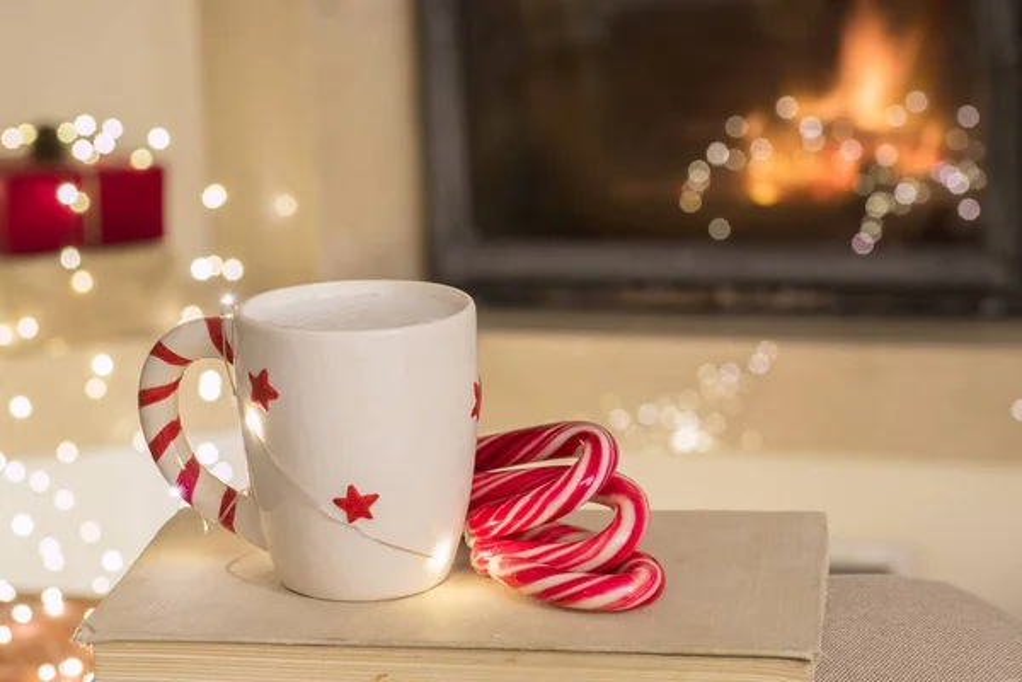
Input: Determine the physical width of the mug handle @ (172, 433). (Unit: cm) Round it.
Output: 4 centimetres
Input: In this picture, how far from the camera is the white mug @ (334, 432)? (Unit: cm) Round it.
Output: 77 centimetres
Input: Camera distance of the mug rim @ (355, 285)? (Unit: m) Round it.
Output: 0.84 metres
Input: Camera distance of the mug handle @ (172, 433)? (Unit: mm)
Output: 826 millimetres
